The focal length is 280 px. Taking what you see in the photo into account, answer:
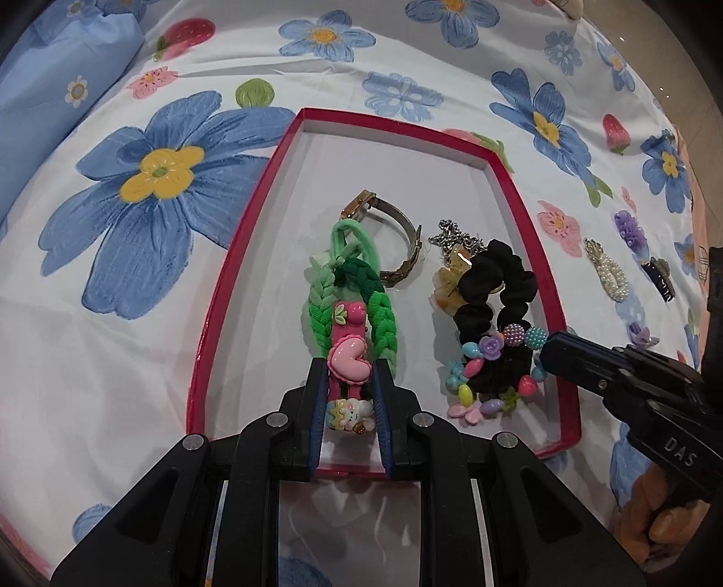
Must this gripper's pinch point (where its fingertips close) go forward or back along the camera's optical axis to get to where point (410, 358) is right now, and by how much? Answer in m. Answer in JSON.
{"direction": "forward", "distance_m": 0.021}

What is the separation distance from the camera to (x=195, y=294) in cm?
14.7

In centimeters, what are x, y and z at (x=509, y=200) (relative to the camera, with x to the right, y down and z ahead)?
(15.1, -9.0, 21.9)

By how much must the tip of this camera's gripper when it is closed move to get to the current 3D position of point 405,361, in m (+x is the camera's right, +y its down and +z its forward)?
(0.032, 0.001, 0.019)

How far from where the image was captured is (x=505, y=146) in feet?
0.953

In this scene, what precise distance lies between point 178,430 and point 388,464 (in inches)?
4.14

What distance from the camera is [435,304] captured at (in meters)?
0.171

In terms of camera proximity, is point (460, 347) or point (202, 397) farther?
point (460, 347)

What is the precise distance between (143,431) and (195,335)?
6.2 cm

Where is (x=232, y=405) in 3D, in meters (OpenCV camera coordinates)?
(-0.058, 0.054, 0.124)

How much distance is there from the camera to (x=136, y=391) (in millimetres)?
108

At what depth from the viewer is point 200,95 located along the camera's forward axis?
0.237 m

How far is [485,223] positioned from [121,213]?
0.311m

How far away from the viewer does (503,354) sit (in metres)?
0.134

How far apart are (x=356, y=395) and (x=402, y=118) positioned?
12.98 inches

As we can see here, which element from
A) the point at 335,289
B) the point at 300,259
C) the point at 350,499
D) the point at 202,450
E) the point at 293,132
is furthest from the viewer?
the point at 293,132

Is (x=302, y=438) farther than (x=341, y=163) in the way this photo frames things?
No

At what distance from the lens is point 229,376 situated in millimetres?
131

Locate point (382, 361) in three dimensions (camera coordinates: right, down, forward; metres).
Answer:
(0.014, 0.027, 0.117)

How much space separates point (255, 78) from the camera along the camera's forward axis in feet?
0.861

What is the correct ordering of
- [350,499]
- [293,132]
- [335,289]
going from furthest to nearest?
[293,132] > [335,289] > [350,499]

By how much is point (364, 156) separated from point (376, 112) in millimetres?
119

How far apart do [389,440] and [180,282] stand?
5.75 inches

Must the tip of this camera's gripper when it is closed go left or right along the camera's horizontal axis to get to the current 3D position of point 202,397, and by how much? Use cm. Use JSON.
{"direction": "left", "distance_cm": 6.6}

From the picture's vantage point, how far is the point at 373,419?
0.110m

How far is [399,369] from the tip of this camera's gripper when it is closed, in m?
0.033
